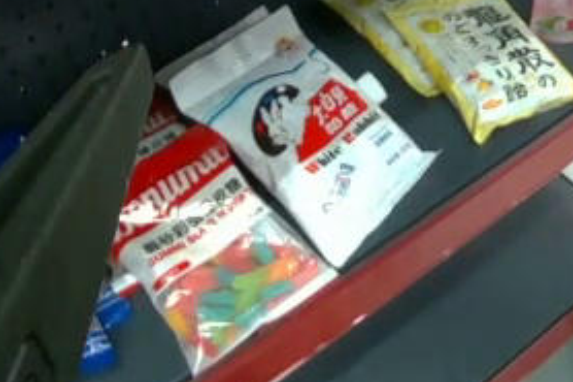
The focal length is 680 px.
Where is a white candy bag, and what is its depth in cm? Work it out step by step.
Pixel: (328, 151)
Edge pixels: (221, 47), (387, 213)
Span in pixels = √((387 - 221)² + (213 - 47)²) = 235 px
Physical span ≈ 20.8 cm
Depth = focal length · physical span / span in pixels = 680 · 20.8 / 235 = 60.2 cm
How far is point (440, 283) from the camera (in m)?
0.926
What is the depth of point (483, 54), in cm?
65.7
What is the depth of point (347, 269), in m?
0.529
